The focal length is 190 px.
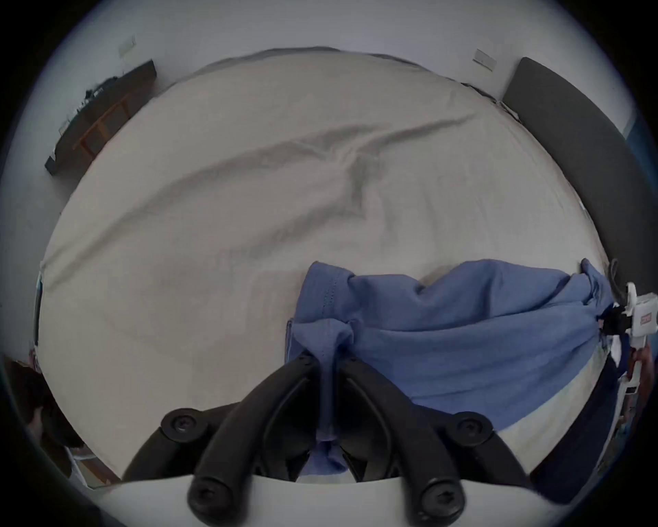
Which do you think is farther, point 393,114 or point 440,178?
point 393,114

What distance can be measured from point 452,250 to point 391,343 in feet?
0.302

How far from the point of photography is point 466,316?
127 mm

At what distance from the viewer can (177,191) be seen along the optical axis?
14.6 cm

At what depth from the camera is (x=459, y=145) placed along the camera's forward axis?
21.8 cm

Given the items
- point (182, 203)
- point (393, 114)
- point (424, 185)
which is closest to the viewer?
point (182, 203)

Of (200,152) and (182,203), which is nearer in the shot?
(182,203)

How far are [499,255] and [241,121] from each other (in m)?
0.347

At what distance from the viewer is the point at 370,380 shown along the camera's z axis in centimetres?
7.6

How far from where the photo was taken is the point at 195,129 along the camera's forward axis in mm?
202

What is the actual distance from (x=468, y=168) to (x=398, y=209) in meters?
0.158

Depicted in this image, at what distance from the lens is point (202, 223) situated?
5.30 inches

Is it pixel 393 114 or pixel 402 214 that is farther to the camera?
pixel 393 114

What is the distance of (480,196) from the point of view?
0.572 feet

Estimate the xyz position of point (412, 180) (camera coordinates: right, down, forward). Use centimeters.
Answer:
(8.1, -8.2, 16.9)

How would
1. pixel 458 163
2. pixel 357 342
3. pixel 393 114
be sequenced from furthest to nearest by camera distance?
pixel 393 114
pixel 458 163
pixel 357 342

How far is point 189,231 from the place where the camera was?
0.131 meters

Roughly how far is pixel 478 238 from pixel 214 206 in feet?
0.791

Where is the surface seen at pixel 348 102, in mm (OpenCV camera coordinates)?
(31, -257, 238)

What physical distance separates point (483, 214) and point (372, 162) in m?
0.132

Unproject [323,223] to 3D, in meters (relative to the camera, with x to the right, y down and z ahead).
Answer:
(-0.004, -0.030, 0.141)

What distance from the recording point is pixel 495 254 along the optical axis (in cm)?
14.6

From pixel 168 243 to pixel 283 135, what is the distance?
0.162m
